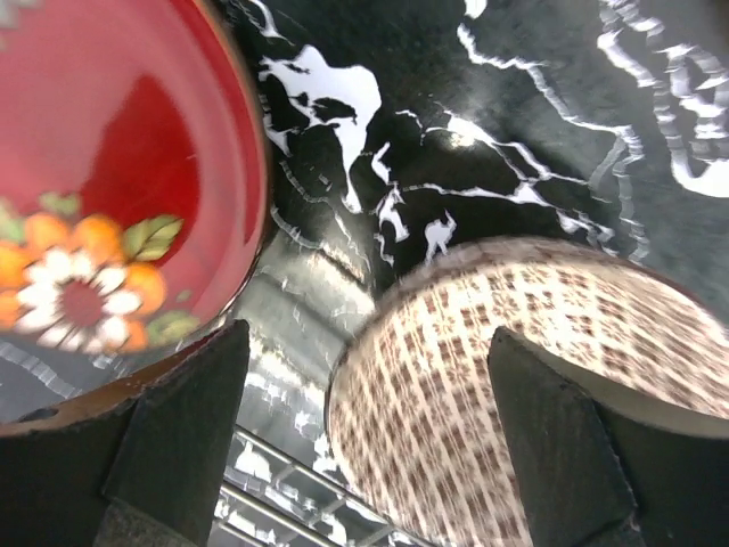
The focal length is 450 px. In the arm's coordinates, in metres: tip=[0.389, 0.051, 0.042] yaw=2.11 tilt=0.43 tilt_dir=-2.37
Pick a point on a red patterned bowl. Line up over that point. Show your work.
Red patterned bowl: at (134, 194)
Spot straight below the gripper: (373, 288)
Error right in the picture ≈ -0.085 m
Error up in the picture ≈ 0.041 m
Picture right, in the arm's axes = (cos(yaw), sin(yaw)) = (cos(2.11), sin(2.11)) = (-0.513, 0.858)
Picture up, in the arm's axes = (-sin(yaw), cos(yaw)) = (-0.858, -0.513)
Move = error right * picture right + error up * picture up = -0.085 * (-0.513, 0.858) + 0.041 * (-0.858, -0.513) = (0.008, -0.094) m
New position = tip + move = (0.389, 0.051) + (0.008, -0.094) = (0.397, -0.043) m
Distance to move = sqrt(0.008^2 + (-0.094)^2) = 0.094 m
Lined up before moving (within 0.02 m)? 0.094 >= 0.02, so no
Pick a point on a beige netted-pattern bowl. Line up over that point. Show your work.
Beige netted-pattern bowl: at (418, 443)
Spot straight below the gripper: (373, 288)
Error right in the picture ≈ 0.020 m
Error up in the picture ≈ -0.048 m
Picture right, in the arm's axes = (cos(yaw), sin(yaw)) = (cos(2.11), sin(2.11)) = (-0.513, 0.858)
Picture up, in the arm's axes = (-sin(yaw), cos(yaw)) = (-0.858, -0.513)
Move = error right * picture right + error up * picture up = 0.020 * (-0.513, 0.858) + (-0.048) * (-0.858, -0.513) = (0.031, 0.042) m
New position = tip + move = (0.389, 0.051) + (0.031, 0.042) = (0.420, 0.093) m
Distance to move = sqrt(0.031^2 + 0.042^2) = 0.052 m
Lined up before moving (within 0.02 m)? 0.052 >= 0.02, so no
